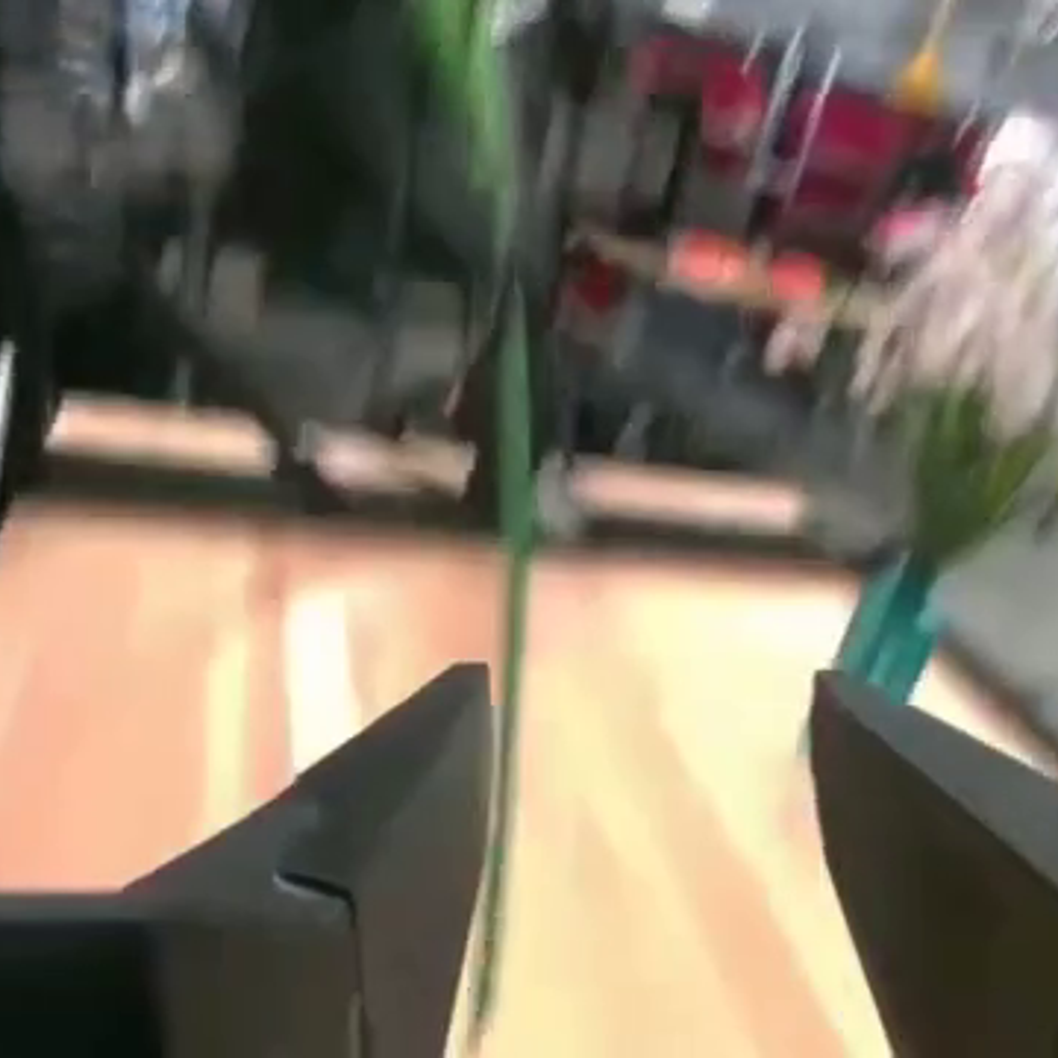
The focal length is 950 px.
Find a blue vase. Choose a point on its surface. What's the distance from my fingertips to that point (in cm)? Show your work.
Where the fingertips would meet: at (658, 695), depth ≈ 10.9 cm
Blue vase: at (891, 636), depth ≈ 59.6 cm
Ahead = object depth - fingertip depth = 59.6 - 10.9 = 48.7 cm
Right of the fingertips ≈ 19.4 cm
Down from the fingertips ≈ 4.6 cm
Distance = √(ahead² + right² + down²) = √(48.7² + 19.4² + 4.6²) = 52.6 cm
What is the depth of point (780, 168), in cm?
450.3
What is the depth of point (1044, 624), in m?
3.173
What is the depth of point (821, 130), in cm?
445.2
